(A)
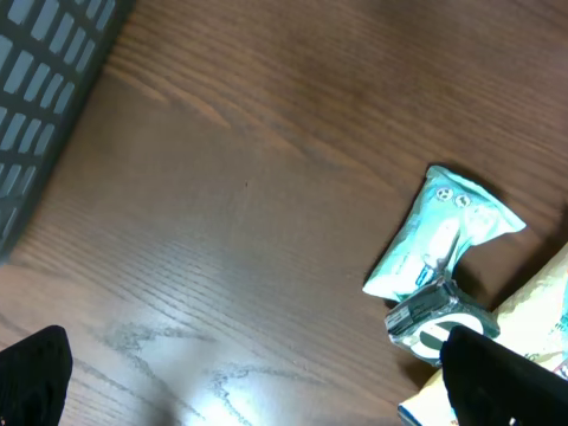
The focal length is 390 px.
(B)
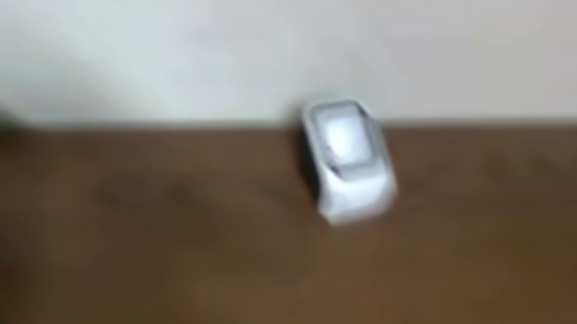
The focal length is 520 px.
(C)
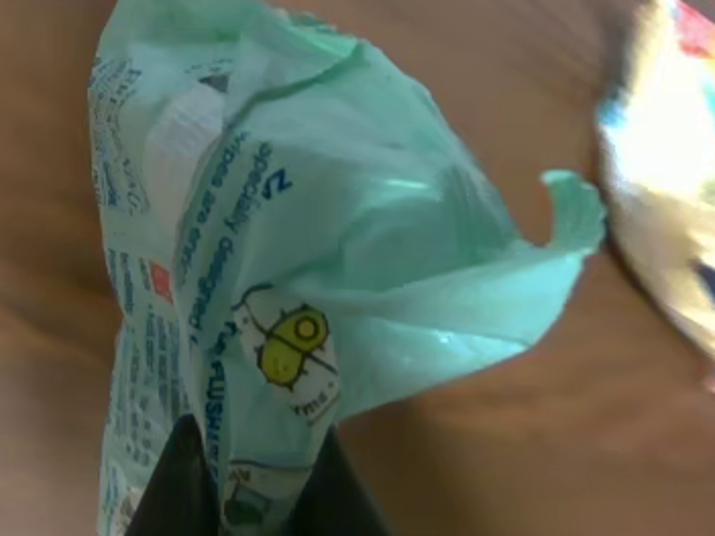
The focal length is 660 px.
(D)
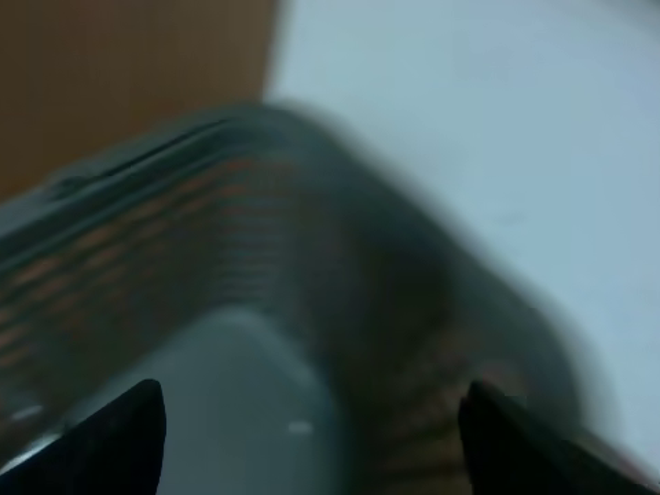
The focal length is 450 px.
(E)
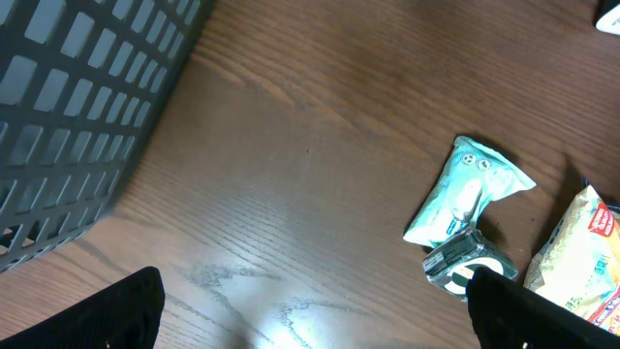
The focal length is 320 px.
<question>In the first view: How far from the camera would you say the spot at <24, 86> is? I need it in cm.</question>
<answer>23 centimeters.</answer>
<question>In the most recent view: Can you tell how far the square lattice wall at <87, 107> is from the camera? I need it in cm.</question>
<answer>22 centimeters.</answer>
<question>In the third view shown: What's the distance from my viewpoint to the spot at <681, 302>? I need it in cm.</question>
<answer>39 centimeters.</answer>
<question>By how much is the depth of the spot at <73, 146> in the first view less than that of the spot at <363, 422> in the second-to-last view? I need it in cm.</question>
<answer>8 centimeters.</answer>
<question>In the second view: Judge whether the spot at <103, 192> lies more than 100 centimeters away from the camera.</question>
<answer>Nope.</answer>
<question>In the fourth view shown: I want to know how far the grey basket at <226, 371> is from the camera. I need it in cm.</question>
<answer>43 centimeters.</answer>
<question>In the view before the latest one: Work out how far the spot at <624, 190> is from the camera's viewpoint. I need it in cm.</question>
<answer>32 centimeters.</answer>
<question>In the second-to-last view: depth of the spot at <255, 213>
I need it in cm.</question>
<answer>34 centimeters.</answer>
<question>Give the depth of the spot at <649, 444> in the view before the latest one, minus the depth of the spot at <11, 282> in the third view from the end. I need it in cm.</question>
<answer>24 centimeters.</answer>
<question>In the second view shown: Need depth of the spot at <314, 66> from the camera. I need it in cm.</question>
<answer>64 centimeters.</answer>
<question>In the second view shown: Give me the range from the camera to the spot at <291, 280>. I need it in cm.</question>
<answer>58 centimeters.</answer>
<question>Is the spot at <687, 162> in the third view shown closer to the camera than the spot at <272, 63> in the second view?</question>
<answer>Yep.</answer>
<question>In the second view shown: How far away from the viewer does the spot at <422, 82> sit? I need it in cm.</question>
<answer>71 centimeters.</answer>
